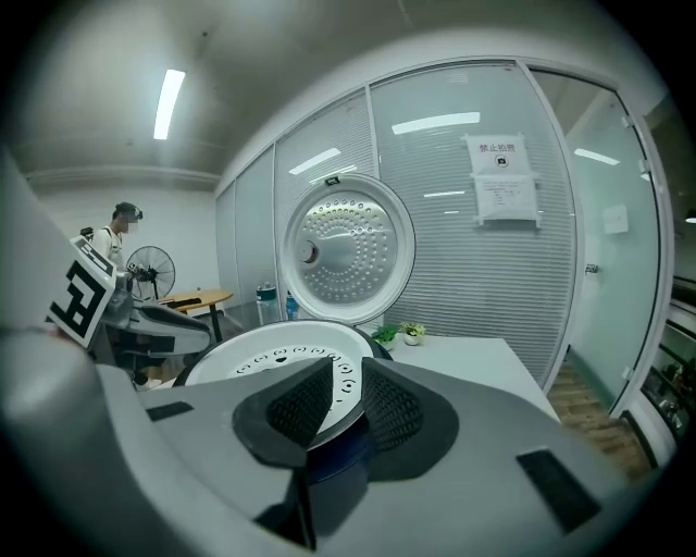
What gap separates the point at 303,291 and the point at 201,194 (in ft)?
12.086

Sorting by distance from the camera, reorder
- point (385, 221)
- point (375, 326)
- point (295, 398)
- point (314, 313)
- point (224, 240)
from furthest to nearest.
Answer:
point (224, 240)
point (375, 326)
point (314, 313)
point (385, 221)
point (295, 398)

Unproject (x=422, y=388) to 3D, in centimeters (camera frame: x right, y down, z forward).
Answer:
(3.6, 5.2, 6.4)

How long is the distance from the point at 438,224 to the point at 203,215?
12.012 ft

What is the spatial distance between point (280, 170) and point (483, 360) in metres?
1.961

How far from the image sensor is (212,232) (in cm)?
256.0

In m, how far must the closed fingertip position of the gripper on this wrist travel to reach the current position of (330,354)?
0.141

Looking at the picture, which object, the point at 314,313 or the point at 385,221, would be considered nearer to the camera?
the point at 385,221

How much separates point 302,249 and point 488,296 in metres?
0.888

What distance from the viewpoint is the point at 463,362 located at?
408mm

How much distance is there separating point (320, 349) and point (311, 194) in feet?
0.926

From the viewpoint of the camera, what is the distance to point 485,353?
0.425 metres

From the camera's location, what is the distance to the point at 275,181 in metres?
1.421

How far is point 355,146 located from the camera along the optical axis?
3.056ft

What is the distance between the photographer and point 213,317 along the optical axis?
1609mm

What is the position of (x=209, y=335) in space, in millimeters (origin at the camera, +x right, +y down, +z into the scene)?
(-171, 73, 164)

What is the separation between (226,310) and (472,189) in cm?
375.7

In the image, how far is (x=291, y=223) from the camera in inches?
12.81

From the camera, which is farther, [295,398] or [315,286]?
[315,286]

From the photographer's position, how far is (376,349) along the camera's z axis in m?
0.187

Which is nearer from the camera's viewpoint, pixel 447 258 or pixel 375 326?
pixel 447 258

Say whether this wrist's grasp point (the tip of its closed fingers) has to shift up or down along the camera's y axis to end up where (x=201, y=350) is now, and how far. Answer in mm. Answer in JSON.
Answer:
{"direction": "down", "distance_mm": 37}

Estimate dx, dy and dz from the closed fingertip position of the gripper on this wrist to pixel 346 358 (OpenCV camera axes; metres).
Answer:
(0.008, 0.060, 0.107)

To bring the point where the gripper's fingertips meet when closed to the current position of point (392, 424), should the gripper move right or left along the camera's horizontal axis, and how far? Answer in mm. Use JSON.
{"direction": "right", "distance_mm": 32}

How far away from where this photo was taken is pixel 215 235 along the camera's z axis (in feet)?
8.555

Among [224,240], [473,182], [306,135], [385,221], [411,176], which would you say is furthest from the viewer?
[224,240]

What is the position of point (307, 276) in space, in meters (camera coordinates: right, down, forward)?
(-0.078, -0.001, 0.327)
